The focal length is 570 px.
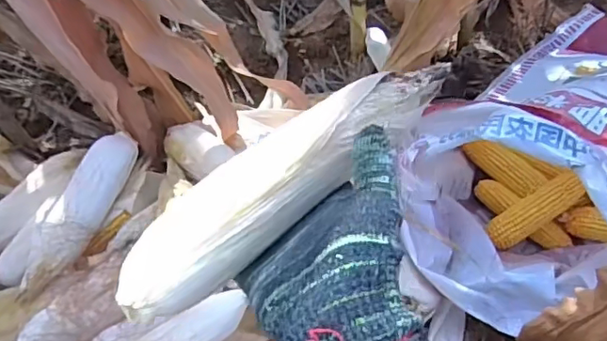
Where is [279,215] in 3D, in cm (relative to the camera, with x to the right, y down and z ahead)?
(-1.2, 2.7, 35.4)

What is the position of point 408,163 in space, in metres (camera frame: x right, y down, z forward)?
(0.149, -0.010, 0.772)

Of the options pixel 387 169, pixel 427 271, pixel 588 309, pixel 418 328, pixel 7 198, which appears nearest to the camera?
pixel 418 328

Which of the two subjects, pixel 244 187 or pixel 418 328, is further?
pixel 244 187

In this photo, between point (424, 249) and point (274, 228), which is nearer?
point (274, 228)

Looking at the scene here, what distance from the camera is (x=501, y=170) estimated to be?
93.9cm

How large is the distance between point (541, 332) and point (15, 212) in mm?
766

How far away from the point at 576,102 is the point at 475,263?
0.886 ft

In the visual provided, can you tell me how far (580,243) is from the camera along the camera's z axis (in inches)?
34.55

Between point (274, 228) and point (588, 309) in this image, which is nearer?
point (274, 228)

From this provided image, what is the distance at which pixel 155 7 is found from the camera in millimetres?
752

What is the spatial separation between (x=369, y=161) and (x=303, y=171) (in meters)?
0.04

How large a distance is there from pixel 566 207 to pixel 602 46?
0.53 m

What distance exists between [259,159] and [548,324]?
464mm

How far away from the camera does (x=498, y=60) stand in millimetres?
1165

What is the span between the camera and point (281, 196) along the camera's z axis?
0.35 meters

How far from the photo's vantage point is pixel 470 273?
788mm

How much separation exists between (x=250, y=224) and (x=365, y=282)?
0.283ft

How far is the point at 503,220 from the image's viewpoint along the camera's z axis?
0.85m

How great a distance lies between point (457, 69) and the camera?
112.5 centimetres

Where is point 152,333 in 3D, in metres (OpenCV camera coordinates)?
(-0.170, 0.190, 0.697)

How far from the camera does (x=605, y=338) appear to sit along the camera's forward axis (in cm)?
49.8

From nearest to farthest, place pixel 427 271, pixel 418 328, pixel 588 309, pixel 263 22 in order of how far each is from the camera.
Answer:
pixel 418 328
pixel 588 309
pixel 427 271
pixel 263 22
